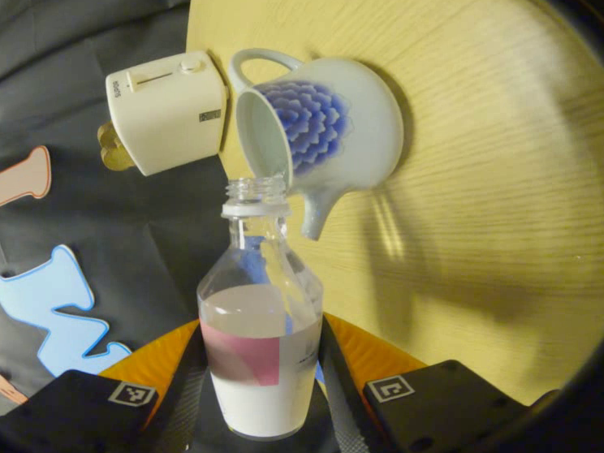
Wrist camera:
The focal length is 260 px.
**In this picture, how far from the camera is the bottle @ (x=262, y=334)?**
Roughly 100 mm.

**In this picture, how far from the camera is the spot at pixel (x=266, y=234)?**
Roughly 111 mm.

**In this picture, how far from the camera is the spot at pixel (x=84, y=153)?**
Roughly 392 mm.

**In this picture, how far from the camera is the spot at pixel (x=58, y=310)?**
Roughly 340 mm.

